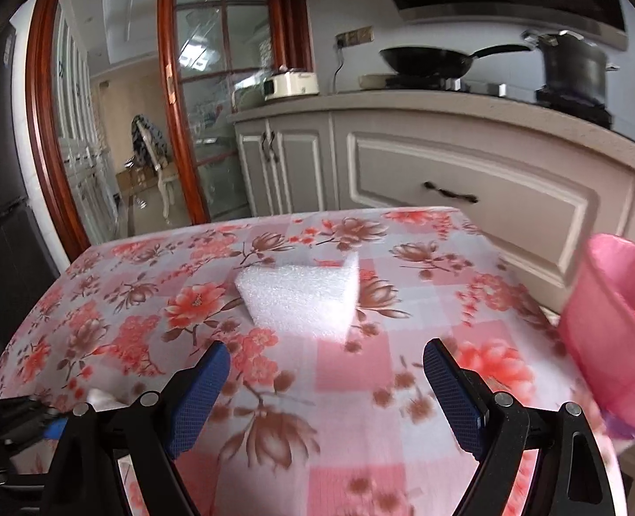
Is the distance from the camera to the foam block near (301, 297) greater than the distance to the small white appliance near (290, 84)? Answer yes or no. No.
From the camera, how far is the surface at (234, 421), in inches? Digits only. 6
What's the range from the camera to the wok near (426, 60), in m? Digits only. 0.57
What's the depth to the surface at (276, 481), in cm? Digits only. 12
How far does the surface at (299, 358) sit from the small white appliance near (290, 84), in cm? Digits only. 132
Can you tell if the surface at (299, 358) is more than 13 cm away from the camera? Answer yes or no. Yes.
